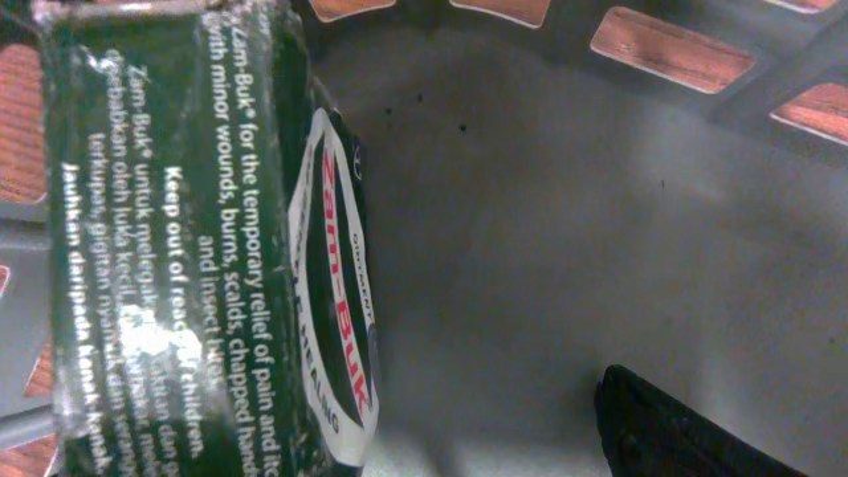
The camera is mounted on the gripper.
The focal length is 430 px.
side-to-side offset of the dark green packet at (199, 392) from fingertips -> 0.022 m to the left
